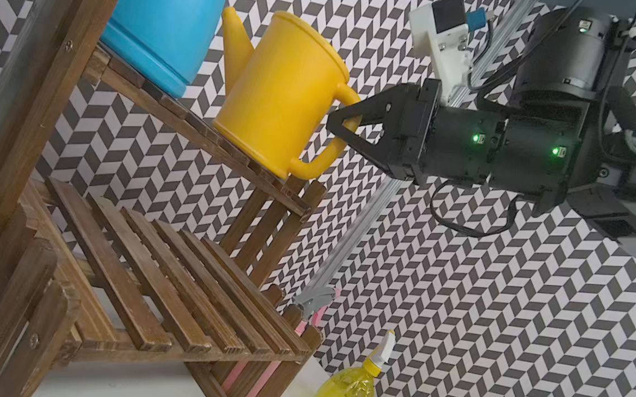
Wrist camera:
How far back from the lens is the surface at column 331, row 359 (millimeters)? 890 mm
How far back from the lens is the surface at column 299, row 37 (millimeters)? 355 mm
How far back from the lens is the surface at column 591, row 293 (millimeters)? 713 mm
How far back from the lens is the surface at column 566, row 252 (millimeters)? 757 mm
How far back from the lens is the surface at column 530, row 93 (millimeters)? 341 mm
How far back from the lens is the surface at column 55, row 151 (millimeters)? 491 mm
